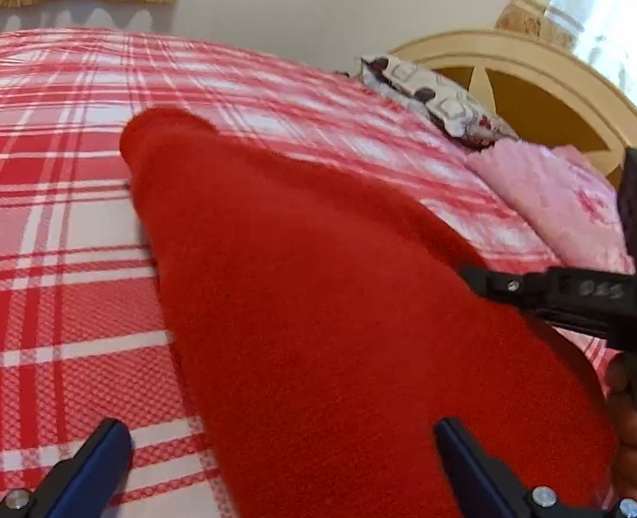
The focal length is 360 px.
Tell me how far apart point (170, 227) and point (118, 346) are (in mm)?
53

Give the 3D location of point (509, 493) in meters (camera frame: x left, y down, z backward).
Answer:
(-0.051, 0.056, -0.068)

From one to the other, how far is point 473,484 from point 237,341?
85 millimetres

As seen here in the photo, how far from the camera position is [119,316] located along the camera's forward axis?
0.13 meters

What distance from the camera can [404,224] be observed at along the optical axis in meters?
0.22

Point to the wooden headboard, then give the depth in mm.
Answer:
[540, 88], 956 mm

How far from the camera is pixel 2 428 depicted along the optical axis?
71 mm

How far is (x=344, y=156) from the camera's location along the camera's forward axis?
39.1cm

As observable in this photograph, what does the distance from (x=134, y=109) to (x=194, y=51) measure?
1.747 ft

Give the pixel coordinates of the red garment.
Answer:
[318,317]

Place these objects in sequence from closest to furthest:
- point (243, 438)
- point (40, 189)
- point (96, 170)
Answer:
point (243, 438) → point (40, 189) → point (96, 170)

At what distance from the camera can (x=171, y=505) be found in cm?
8.4

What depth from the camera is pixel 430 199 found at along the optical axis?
41.4 cm

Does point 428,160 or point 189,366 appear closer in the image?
point 189,366

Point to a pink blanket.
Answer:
(552, 199)

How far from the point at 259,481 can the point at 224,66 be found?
0.72 m

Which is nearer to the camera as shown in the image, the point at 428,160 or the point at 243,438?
the point at 243,438

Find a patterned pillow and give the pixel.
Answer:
[429, 93]

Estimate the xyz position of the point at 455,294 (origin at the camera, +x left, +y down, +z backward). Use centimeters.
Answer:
(-6.9, 1.6, -17.0)

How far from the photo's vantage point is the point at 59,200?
165 millimetres

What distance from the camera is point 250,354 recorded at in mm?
106
